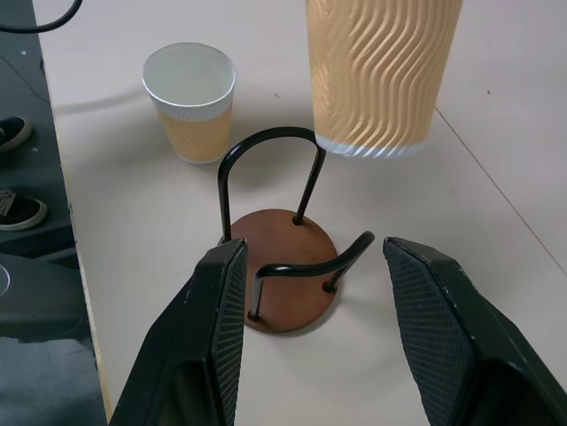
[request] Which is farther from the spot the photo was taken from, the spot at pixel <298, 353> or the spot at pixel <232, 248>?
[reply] spot at pixel <298, 353>
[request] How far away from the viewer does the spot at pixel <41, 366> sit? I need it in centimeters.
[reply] 89.9
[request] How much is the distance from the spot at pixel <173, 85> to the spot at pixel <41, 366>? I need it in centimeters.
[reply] 94.0
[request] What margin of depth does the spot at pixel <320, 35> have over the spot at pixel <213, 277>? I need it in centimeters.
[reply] 6.6
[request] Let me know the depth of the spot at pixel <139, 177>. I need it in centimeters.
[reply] 32.7
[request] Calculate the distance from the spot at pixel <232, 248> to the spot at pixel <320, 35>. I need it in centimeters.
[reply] 9.9
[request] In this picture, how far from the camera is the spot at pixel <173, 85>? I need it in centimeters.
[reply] 30.3
